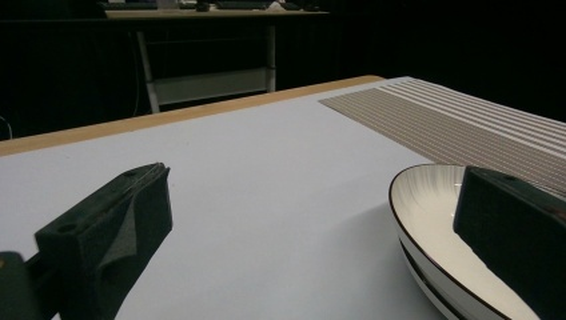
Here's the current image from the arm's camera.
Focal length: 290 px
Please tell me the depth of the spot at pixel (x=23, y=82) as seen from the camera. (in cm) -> approx. 134.2cm
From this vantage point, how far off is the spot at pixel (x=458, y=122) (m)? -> approx. 0.457m
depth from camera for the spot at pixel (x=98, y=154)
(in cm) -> approx. 35.2cm
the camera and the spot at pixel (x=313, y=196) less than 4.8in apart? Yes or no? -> no
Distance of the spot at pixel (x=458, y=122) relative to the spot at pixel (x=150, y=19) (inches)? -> approx. 43.6in
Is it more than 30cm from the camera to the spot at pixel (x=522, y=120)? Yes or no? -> yes
